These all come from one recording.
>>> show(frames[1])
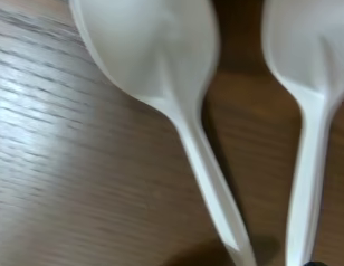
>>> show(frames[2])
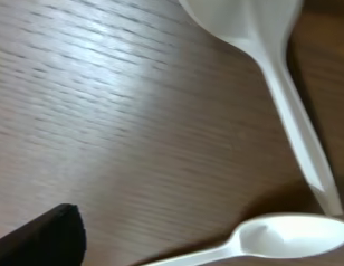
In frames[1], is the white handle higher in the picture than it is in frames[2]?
No.
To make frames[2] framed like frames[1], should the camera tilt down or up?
Up.
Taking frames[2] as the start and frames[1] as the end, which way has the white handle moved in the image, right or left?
Left.
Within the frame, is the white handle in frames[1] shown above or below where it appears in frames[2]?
Below.
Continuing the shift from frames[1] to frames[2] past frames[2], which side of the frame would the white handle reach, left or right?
Right.
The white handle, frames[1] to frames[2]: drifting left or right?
Right.
